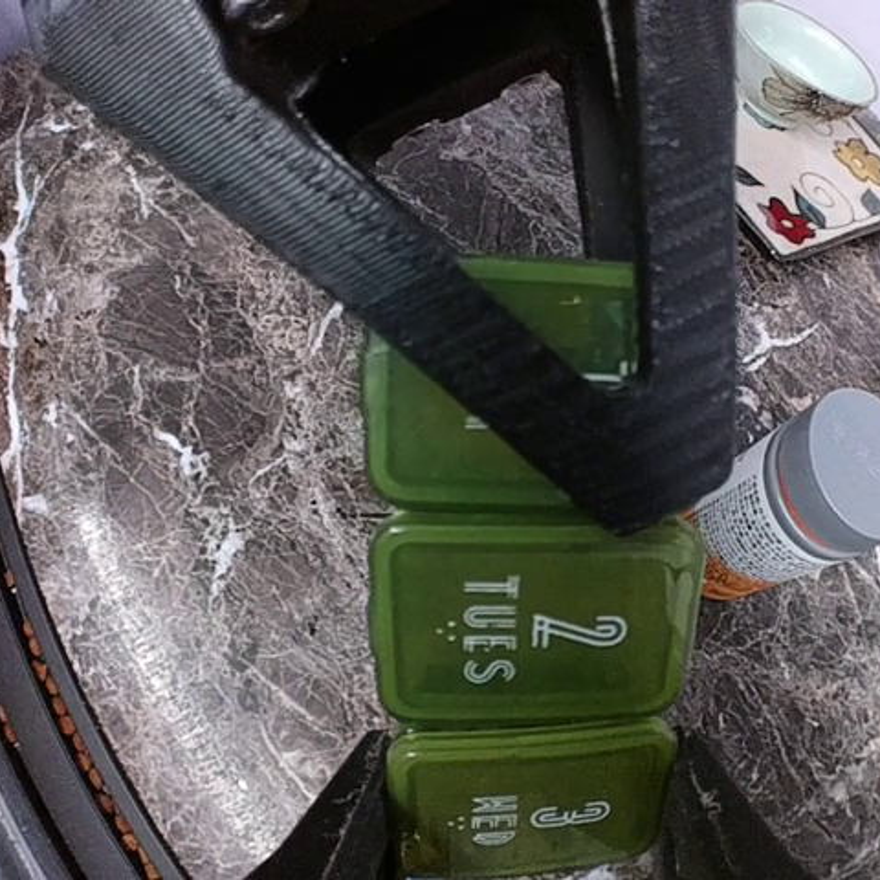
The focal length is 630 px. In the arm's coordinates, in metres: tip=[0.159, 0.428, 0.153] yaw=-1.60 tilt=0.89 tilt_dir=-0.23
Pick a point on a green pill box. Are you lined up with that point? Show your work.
Green pill box: pixel (550, 798)
Going straight down, the gripper lands at: (529, 760)
Error right in the image ≈ -0.001 m
Error up in the image ≈ -0.004 m
Image right, in the arm's axes = (cos(yaw), sin(yaw)) = (cos(-1.60), sin(-1.60)) = (-0.029, -1.000)
Image up, in the arm's axes = (-sin(yaw), cos(yaw)) = (1.000, -0.029)
Move = error right * image right + error up * image up = -0.001 * (-0.029, -1.000) + (-0.004) * (1.000, -0.029) = (-0.004, 0.001) m
New position = tip + move = (0.159, 0.428) + (-0.004, 0.001) = (0.155, 0.429) m
Length of the move = sqrt((-0.004)^2 + 0.001^2) = 0.004 m
Lined up (within 0.02 m)? 0.004 < 0.02, so yes
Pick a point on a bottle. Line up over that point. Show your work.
Bottle: pixel (827, 490)
Going straight down, the gripper lands at: (529, 760)
Error right in the image ≈ 0.097 m
Error up in the image ≈ 0.064 m
Image right, in the arm's axes = (cos(yaw), sin(yaw)) = (cos(-1.60), sin(-1.60)) = (-0.029, -1.000)
Image up, in the arm's axes = (-sin(yaw), cos(yaw)) = (1.000, -0.029)
Move = error right * image right + error up * image up = 0.097 * (-0.029, -1.000) + 0.064 * (1.000, -0.029) = (0.061, -0.099) m
New position = tip + move = (0.159, 0.428) + (0.061, -0.099) = (0.220, 0.329) m
Length of the move = sqrt(0.061^2 + (-0.099)^2) = 0.116 m
Lined up before the move (within 0.02 m)? 0.116 >= 0.02, so no
